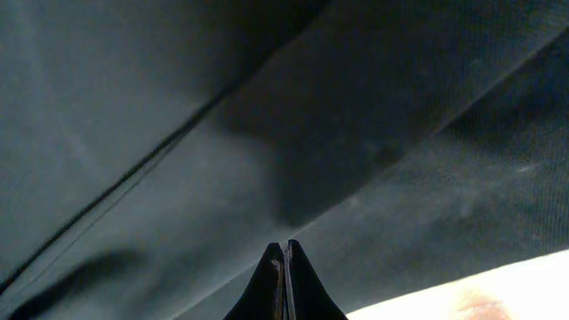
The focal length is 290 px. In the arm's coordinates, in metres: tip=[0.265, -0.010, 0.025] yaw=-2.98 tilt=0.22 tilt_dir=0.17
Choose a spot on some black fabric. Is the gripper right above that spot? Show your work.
Black fabric: at (303, 164)
Going straight down, the gripper lands at: (298, 209)
Offset right in the picture ≈ 0.002 m
Offset up in the picture ≈ 0.022 m
Picture right, in the arm's axes = (cos(yaw), sin(yaw)) = (cos(-2.98), sin(-2.98)) = (-0.987, -0.161)
Picture up, in the arm's axes = (-sin(yaw), cos(yaw)) = (0.161, -0.987)
Move = offset right × picture right + offset up × picture up = 0.002 × (-0.987, -0.161) + 0.022 × (0.161, -0.987) = (0.002, -0.022) m
Target = tip + move = (0.265, -0.010) + (0.002, -0.022) = (0.267, -0.032) m
Distance to move = √(0.002² + (-0.022)²) = 0.022 m
Lined up (within 0.02 m)? 0.022 ≥ 0.02, so no
